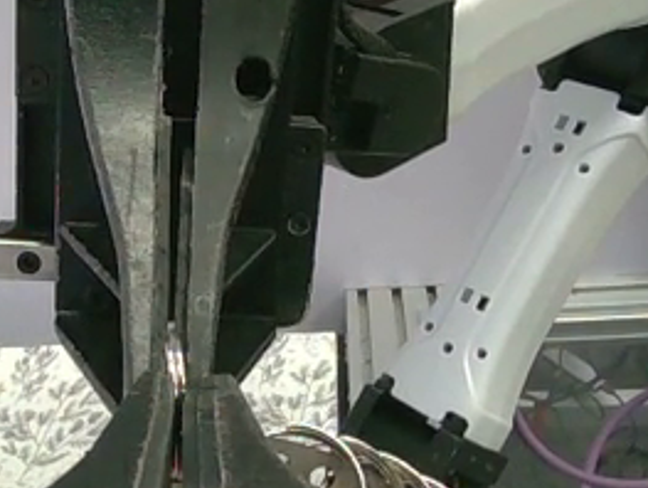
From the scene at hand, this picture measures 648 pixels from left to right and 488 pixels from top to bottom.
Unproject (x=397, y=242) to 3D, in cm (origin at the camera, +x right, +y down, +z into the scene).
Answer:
(6.2, -0.1, 84.6)

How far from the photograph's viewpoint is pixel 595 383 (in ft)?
2.545

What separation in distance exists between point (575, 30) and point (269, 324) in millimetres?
268

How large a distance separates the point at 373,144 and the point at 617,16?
18.6 centimetres

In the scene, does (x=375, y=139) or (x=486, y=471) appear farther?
(x=486, y=471)

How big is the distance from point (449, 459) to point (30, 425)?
38.9cm

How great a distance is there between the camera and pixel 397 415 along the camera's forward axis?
0.521 metres

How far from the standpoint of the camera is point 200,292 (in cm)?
17.0

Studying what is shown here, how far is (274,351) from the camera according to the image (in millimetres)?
803

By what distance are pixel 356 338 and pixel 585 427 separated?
0.629ft

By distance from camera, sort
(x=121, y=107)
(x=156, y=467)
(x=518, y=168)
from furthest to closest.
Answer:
(x=518, y=168), (x=121, y=107), (x=156, y=467)

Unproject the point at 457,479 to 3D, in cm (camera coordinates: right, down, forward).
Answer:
(6.8, 12.2, 50.3)

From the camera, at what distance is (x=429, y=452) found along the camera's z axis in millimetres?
501

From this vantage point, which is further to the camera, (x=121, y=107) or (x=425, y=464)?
(x=425, y=464)

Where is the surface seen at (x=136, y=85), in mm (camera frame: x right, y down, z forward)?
(-36, -31, 183)

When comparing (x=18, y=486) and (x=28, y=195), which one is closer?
(x=28, y=195)

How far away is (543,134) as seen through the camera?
53.2 cm

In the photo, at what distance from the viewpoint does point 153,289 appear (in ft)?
0.552

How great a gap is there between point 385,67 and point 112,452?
0.236m

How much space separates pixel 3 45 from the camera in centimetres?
73.1

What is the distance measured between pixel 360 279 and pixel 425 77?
54.0 cm

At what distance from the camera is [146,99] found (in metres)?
0.182

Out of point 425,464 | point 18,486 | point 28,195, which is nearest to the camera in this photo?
point 28,195
